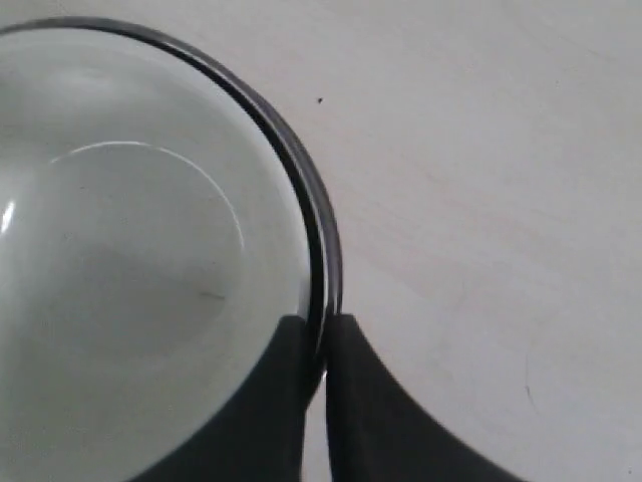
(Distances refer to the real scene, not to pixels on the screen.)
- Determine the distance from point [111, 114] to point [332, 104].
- They're about 89 millimeters apart.
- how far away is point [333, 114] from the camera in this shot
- Point [333, 114] sits about 208 millimeters away.
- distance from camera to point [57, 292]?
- Looks like 171 millimeters.
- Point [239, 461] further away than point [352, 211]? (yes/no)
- No
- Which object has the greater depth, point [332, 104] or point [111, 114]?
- The more distant is point [332, 104].
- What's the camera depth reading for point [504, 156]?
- 201 millimeters, roughly.
